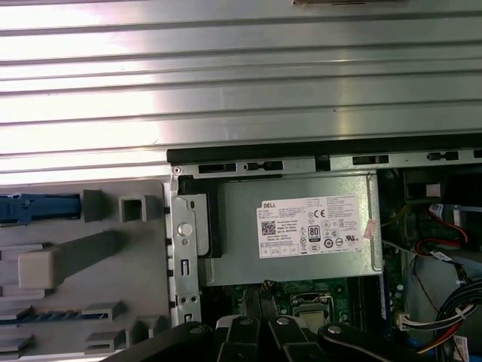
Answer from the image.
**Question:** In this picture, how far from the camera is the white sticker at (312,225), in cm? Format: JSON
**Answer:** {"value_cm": 22}

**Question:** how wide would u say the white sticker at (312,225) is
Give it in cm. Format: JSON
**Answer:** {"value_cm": 4}

